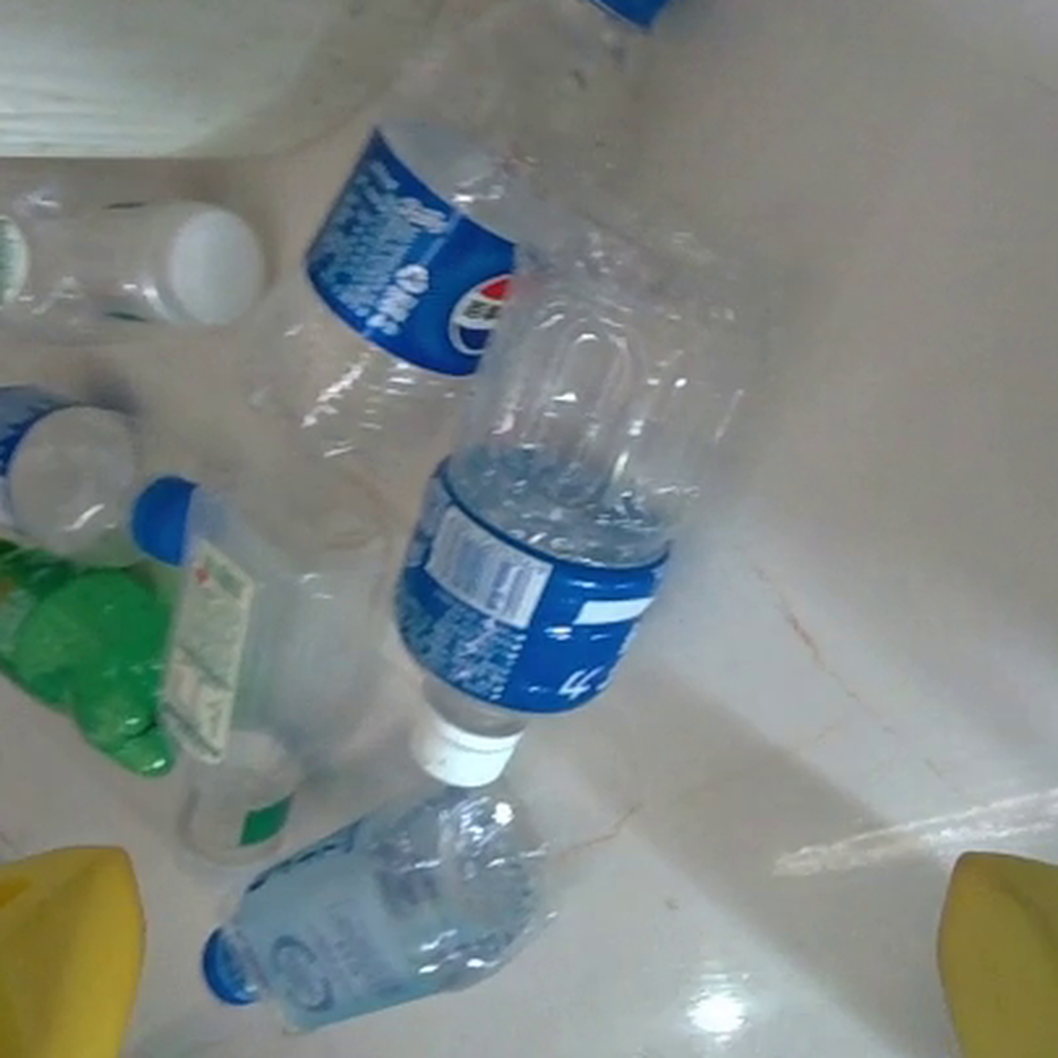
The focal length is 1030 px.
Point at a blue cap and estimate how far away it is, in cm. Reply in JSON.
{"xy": [158, 523], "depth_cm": 35.9}
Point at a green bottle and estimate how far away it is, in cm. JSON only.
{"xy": [77, 633], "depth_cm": 38.3}
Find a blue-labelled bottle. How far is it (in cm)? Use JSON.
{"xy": [599, 411], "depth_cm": 23.5}
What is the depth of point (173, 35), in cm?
24.0
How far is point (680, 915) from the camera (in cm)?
30.7
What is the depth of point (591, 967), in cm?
33.2
